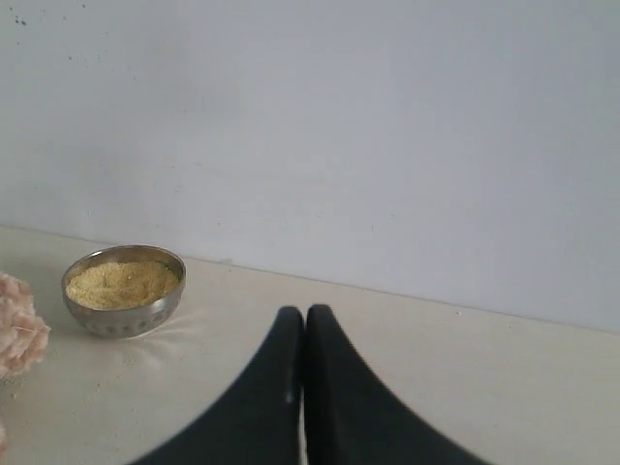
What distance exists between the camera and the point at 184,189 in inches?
27.02

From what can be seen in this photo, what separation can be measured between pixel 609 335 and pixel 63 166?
81.2 cm

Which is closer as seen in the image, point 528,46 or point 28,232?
point 528,46

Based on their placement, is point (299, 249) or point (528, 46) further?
point (299, 249)

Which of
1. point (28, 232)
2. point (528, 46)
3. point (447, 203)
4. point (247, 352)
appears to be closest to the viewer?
point (528, 46)

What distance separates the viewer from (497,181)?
23.18 inches

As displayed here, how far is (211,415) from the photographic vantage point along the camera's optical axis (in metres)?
0.071

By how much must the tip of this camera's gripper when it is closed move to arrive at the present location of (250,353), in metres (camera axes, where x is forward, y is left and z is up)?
(0.447, 0.067, -0.135)

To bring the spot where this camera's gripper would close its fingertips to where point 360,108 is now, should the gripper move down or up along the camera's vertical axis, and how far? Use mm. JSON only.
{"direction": "up", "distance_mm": 159}

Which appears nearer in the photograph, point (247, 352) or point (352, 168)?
point (247, 352)

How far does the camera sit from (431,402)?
0.525 m

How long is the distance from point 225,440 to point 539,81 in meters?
0.564

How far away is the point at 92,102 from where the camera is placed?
2.148 feet

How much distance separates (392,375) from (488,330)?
172mm

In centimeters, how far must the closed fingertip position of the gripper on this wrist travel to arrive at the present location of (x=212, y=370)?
45.4

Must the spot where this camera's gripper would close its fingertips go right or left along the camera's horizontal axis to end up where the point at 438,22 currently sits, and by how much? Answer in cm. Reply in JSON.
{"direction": "right", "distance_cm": 14.3}

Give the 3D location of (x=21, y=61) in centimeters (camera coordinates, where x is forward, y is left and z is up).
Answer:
(64.7, 38.3, 20.3)

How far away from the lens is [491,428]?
501 mm

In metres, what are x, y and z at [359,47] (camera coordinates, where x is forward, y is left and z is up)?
(0.551, -0.061, 0.189)

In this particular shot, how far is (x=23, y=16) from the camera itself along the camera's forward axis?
2.026 ft

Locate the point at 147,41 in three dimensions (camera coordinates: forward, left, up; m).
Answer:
(0.599, 0.198, 0.213)

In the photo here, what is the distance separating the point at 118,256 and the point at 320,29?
379mm

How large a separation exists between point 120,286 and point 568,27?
23.08 inches

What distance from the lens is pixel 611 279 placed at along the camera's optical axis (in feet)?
2.022

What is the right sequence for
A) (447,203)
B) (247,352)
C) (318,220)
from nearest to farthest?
(247,352)
(447,203)
(318,220)

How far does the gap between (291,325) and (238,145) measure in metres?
0.555

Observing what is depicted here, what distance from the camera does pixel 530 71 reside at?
527 mm
